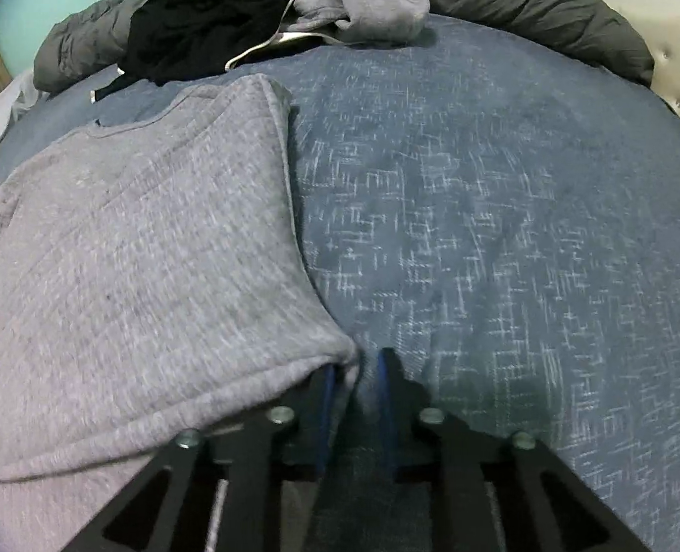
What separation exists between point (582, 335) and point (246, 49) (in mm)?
435

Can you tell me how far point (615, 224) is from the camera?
0.498 ft

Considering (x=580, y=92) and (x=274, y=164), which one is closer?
(x=274, y=164)

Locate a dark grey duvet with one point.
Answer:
(532, 0)

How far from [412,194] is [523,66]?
373mm

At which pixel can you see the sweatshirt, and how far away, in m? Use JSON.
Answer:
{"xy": [136, 263], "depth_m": 0.132}

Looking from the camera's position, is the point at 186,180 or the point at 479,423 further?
the point at 186,180

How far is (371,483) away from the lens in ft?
0.310

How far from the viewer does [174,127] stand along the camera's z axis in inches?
8.00

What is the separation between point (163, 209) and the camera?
15.1 cm

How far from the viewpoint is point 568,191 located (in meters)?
0.167

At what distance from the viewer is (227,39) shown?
0.290 meters

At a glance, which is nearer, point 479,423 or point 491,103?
point 479,423

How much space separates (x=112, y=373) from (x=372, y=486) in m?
0.118

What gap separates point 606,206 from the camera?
0.160 m

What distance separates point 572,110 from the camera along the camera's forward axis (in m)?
0.240

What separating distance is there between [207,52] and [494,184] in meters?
0.381

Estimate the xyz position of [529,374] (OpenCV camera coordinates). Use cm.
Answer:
(8.3, 4.4, 11.1)

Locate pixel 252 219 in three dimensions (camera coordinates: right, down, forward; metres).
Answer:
(-0.040, -0.025, 0.133)
